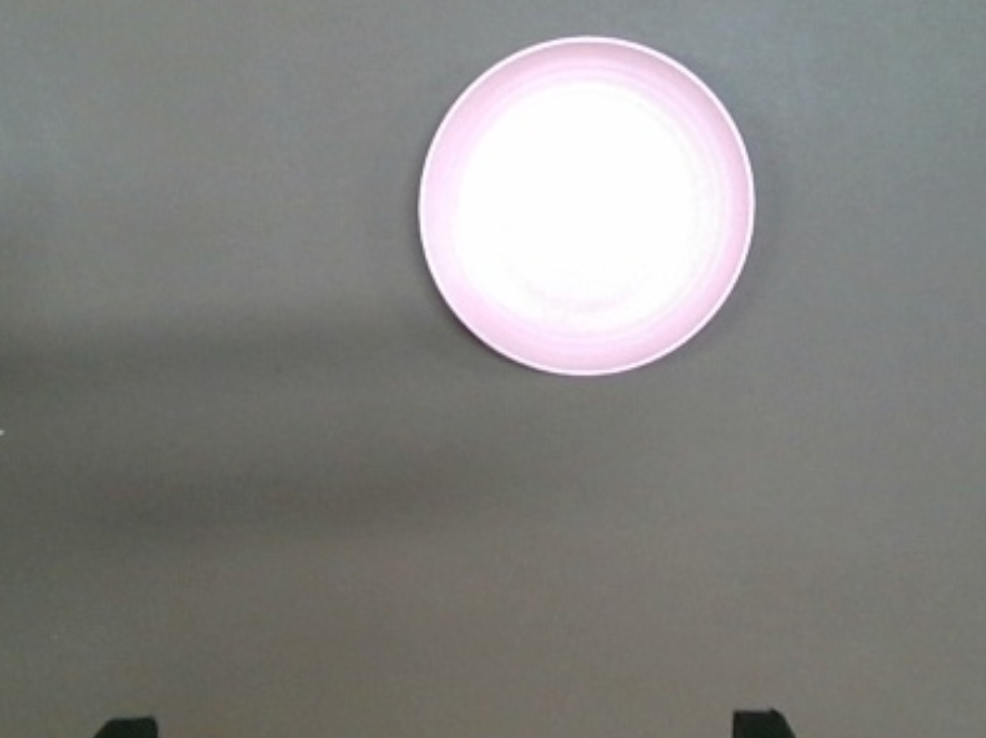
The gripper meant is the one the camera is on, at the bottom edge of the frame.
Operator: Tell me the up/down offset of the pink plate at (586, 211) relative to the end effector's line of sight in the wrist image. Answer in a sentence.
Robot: You need 0.110 m up.
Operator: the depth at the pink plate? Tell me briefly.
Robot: Approximately 0.581 m.
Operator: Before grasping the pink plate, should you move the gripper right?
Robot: yep
